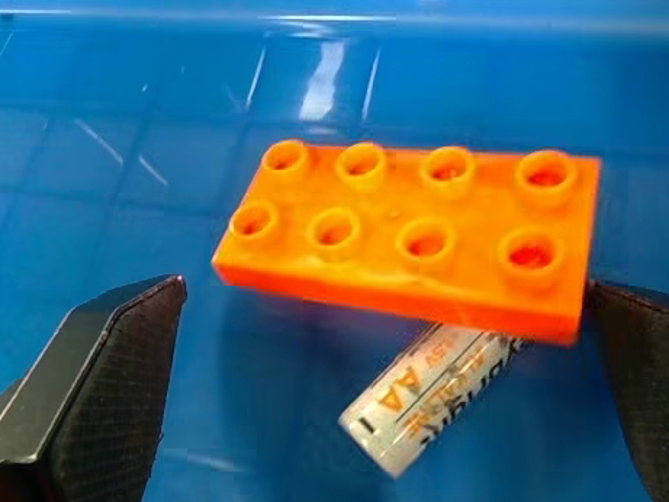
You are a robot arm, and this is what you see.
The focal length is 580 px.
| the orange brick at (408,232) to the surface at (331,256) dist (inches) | 0.5 |
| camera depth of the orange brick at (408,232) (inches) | 3.6 |
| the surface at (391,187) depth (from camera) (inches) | 3.9 |
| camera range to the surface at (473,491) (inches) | 3.8 |
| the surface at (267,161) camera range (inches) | 4.2 |
